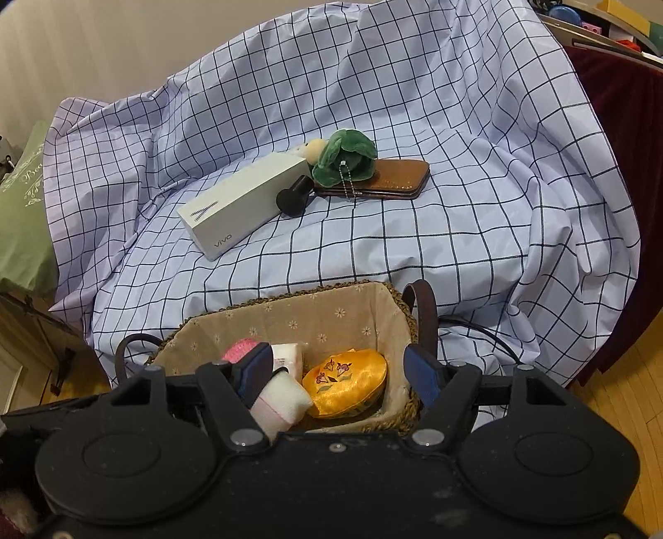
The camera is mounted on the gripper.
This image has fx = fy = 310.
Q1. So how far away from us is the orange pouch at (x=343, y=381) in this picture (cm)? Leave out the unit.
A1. 23.6

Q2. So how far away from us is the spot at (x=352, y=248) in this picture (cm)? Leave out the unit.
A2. 31.6

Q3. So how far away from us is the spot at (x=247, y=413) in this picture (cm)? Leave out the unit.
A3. 6.4

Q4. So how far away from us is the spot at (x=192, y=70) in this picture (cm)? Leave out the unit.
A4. 48.6

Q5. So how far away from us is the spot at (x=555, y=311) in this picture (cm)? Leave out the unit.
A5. 28.9

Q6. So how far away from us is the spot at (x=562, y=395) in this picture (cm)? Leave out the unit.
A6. 6.3

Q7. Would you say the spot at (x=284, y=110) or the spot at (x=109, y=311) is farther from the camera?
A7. spot at (x=284, y=110)

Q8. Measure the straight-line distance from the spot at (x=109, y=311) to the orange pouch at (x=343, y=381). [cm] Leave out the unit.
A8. 37.8

